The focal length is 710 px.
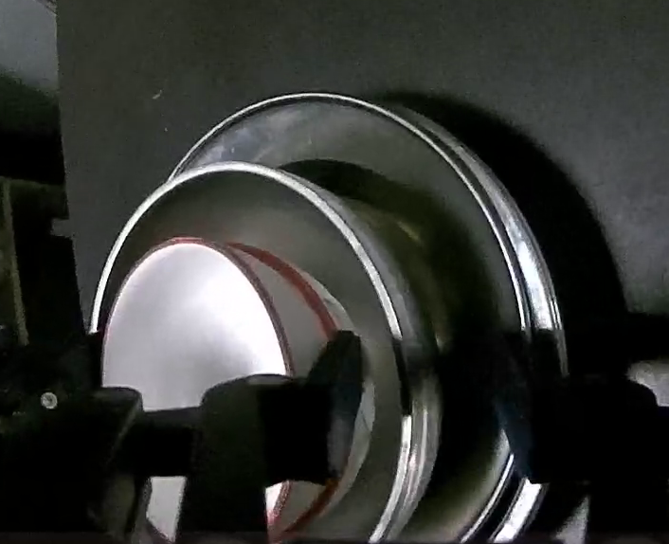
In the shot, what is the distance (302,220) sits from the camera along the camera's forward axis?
0.540 feet

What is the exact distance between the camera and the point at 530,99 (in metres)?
0.201

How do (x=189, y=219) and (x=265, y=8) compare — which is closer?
(x=189, y=219)

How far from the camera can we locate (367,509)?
15.6 centimetres

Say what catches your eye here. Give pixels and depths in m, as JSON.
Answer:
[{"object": "white bowl", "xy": [201, 330], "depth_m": 0.158}, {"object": "metal bowl", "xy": [362, 244], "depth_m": 0.155}, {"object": "shiny metal plate", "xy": [495, 188], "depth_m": 0.165}]

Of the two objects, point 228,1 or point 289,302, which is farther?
point 228,1

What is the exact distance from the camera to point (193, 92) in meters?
0.296

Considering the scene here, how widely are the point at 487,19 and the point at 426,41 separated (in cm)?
2.3

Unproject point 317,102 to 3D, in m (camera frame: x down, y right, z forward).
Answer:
(-0.047, -0.005, 0.193)

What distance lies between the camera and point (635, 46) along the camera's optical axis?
7.14 inches

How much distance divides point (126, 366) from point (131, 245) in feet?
0.152

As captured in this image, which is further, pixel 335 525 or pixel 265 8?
pixel 265 8

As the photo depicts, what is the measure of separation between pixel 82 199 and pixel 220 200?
19.6cm

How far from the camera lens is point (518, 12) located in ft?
0.671

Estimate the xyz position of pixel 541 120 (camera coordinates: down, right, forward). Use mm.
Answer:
(-45, 61, 199)

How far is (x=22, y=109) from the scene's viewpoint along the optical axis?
3.868 feet

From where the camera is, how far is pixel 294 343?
14.1cm

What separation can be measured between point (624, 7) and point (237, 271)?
13.5cm
